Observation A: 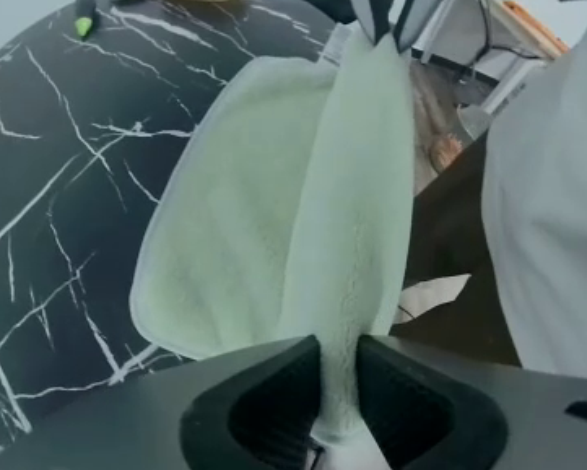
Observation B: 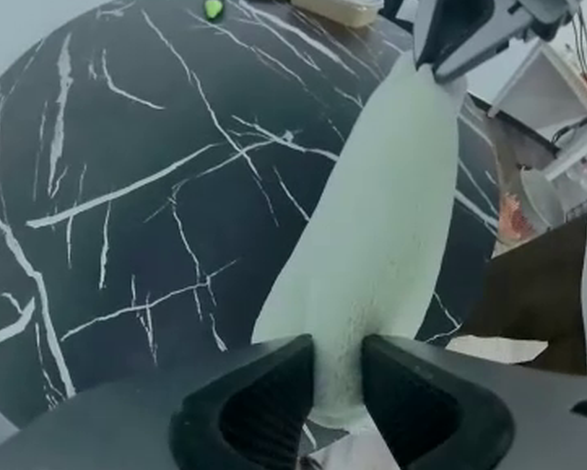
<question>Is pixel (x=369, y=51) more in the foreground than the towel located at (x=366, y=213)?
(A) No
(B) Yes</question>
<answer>A</answer>
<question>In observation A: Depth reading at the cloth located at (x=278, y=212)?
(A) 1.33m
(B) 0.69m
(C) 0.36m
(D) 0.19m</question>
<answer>D</answer>
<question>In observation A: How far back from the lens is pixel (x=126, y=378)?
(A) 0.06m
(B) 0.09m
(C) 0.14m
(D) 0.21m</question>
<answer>C</answer>
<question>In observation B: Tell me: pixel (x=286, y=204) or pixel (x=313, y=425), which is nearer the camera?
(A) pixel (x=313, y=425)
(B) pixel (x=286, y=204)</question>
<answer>A</answer>
